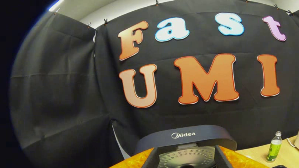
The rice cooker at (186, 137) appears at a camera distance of 14.9 cm.
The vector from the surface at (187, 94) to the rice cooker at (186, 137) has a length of 49.3 cm.
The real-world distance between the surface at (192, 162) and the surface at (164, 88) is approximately 52.3 cm.
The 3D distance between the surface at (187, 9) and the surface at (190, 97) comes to 69.7 cm.
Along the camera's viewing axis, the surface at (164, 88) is 68.8 cm out.
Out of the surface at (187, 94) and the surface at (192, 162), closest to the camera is the surface at (192, 162).
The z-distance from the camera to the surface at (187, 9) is 65.0 cm.
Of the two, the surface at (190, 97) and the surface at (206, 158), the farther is the surface at (190, 97).
